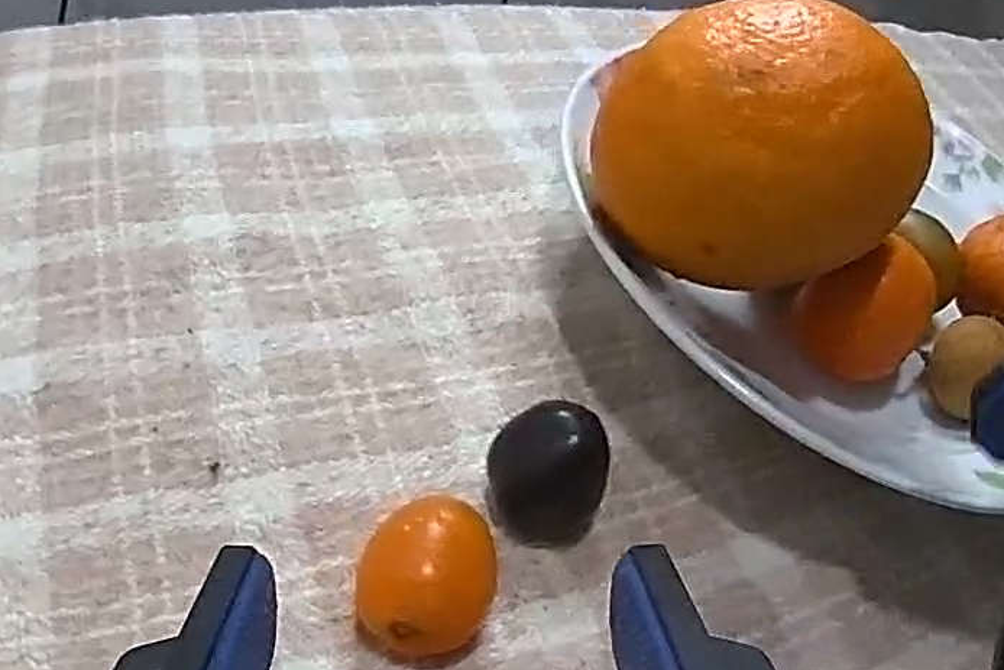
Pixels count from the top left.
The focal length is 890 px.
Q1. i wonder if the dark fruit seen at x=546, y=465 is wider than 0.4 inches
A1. Yes

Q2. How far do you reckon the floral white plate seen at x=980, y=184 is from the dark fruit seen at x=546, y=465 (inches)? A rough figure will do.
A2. 8 inches

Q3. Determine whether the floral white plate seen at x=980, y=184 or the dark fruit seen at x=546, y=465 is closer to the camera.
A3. The dark fruit

